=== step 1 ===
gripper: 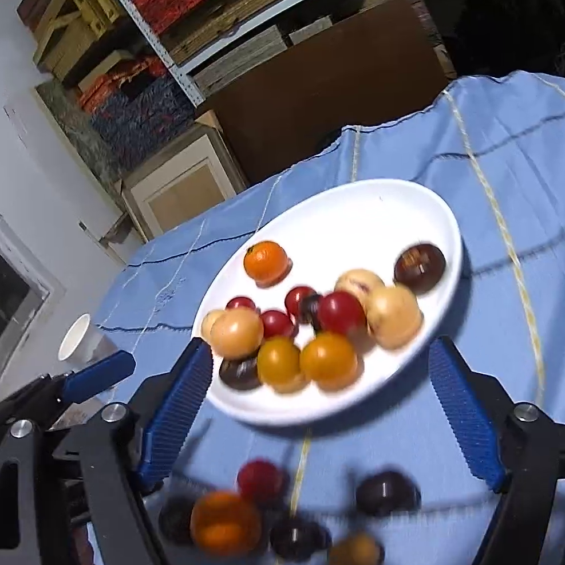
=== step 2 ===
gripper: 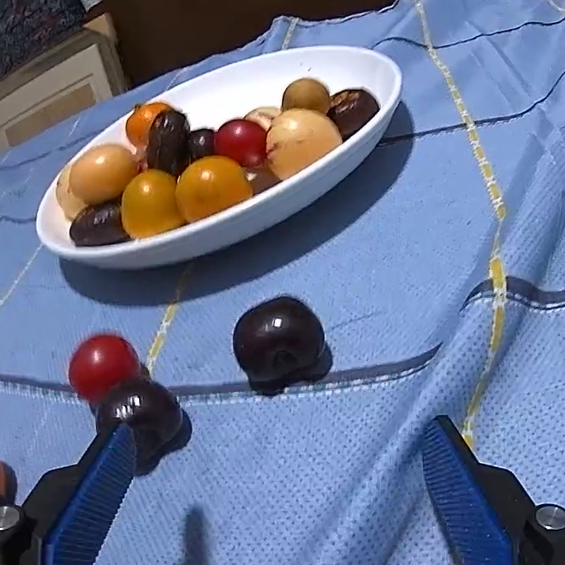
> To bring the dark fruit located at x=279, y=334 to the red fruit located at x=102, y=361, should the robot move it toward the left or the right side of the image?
Left.
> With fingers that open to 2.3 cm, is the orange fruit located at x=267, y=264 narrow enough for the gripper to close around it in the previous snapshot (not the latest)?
No.
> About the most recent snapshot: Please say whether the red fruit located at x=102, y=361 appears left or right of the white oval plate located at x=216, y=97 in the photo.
Left.
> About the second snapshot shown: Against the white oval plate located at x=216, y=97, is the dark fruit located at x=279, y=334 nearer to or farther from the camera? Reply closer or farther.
Closer.
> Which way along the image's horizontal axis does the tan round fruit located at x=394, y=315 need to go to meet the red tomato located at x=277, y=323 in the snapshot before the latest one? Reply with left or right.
Left.
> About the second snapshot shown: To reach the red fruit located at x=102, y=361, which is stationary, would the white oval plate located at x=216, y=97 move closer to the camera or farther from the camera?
Closer.
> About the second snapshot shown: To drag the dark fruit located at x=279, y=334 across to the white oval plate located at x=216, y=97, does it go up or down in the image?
Up.
